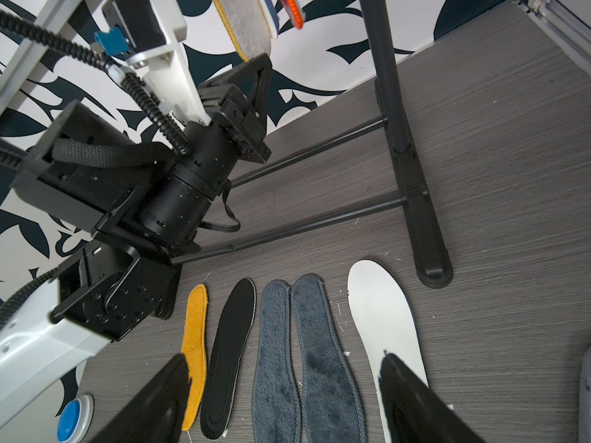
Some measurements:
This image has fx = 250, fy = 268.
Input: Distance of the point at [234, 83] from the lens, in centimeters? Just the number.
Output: 23.0
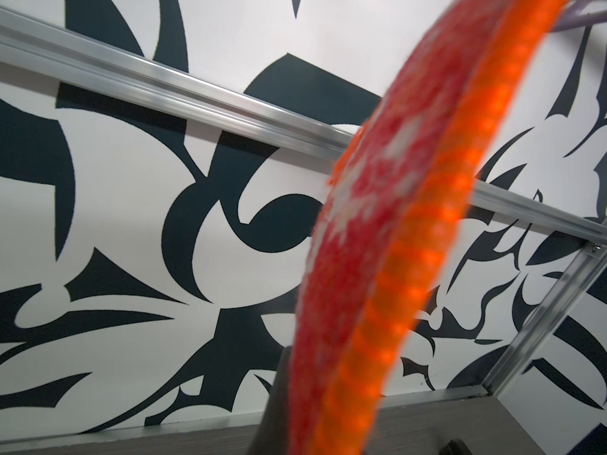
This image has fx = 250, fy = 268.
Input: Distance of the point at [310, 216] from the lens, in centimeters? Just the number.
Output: 31.6
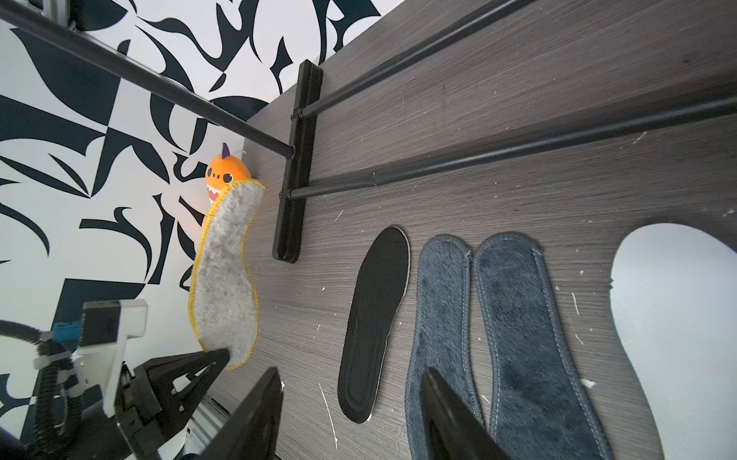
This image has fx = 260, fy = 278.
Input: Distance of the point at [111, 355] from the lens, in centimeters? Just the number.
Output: 24.2
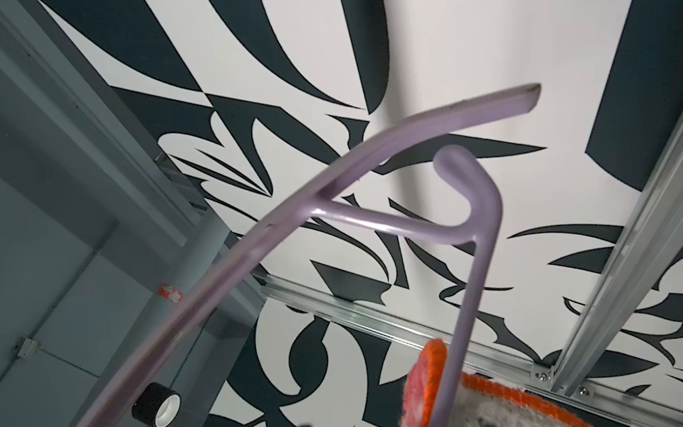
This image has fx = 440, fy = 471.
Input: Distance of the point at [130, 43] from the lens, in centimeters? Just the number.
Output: 41.6
